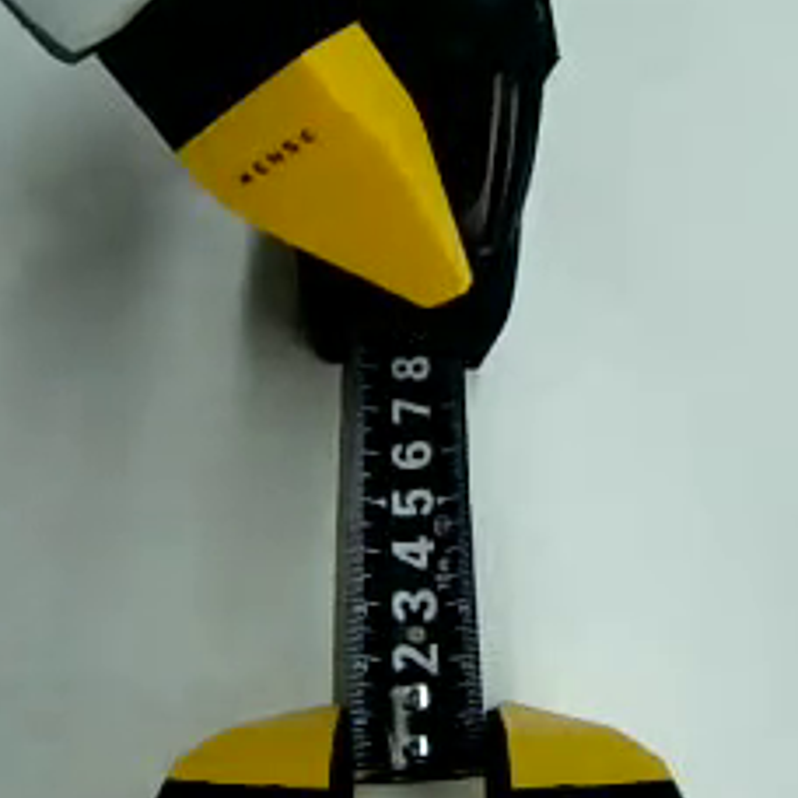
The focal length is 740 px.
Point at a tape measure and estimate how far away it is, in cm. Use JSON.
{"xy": [407, 649], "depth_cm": 11.7}
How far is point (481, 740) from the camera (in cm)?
10.9
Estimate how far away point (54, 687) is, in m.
0.12
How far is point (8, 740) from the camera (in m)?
0.12
